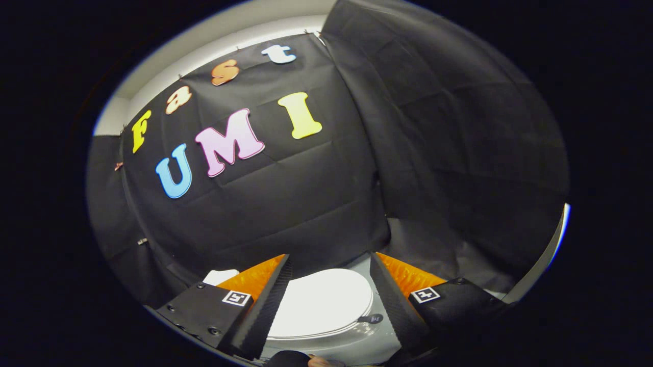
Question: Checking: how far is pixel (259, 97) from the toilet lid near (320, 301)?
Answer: roughly 1166mm

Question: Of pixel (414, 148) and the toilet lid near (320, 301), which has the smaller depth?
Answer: the toilet lid near (320, 301)

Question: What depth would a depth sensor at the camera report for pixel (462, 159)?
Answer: roughly 494mm

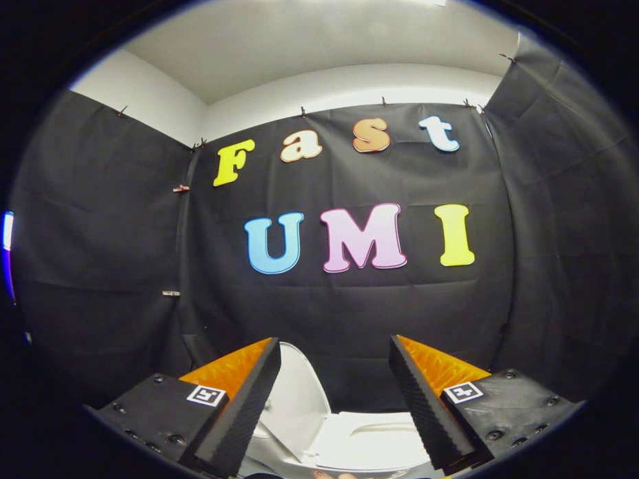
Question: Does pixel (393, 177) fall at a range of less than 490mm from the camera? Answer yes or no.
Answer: no

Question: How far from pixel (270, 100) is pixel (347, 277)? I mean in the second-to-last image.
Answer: roughly 1069mm

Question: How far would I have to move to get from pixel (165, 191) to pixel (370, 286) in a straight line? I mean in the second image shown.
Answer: roughly 1425mm

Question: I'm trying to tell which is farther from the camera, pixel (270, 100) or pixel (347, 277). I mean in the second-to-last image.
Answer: pixel (270, 100)

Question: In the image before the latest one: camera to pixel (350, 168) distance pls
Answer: roughly 942mm

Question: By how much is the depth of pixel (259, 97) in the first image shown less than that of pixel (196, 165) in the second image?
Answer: 697mm

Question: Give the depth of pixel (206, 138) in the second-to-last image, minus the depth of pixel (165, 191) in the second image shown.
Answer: -526mm

